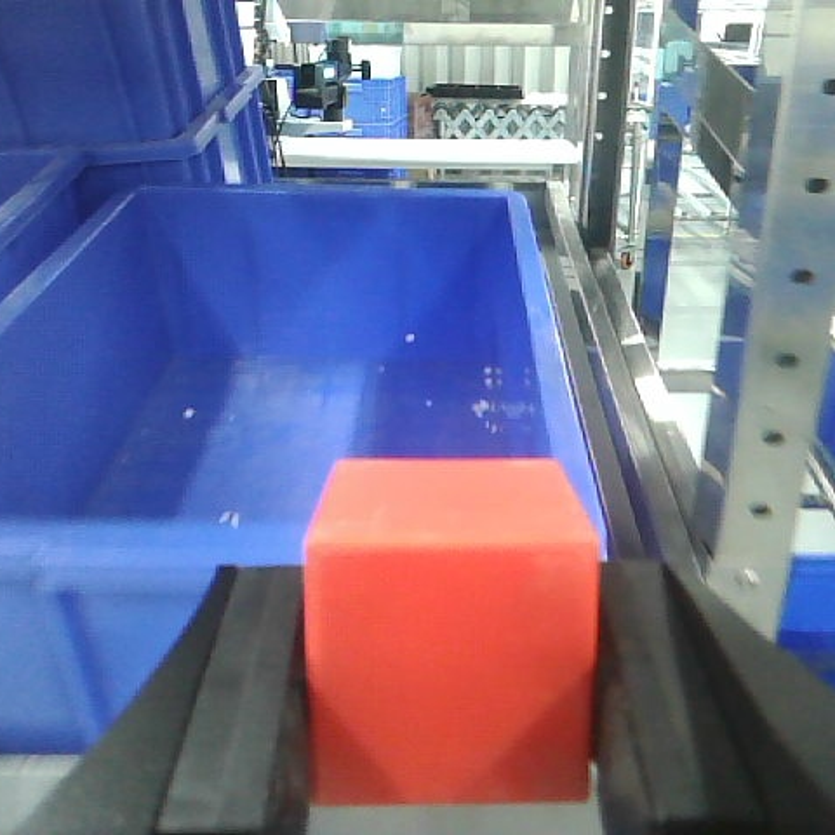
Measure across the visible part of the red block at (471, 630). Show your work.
Actual size ≈ 3.3 cm
Edges: (305, 633), (597, 629)
Apparent size = √((597 − 305)² + (633 − 629)²) = 292 px
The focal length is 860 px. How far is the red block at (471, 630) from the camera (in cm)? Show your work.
Depth = focal length × actual size ÷ apparent size = 860 × 3.3 ÷ 292 = 9.7 cm
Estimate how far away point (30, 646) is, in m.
0.393
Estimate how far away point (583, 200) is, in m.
1.063
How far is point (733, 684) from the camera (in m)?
0.083
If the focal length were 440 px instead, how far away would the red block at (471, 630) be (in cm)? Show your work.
Depth = focal length × actual size ÷ apparent size = 440 × 3.3 ÷ 292 = 5.0 cm
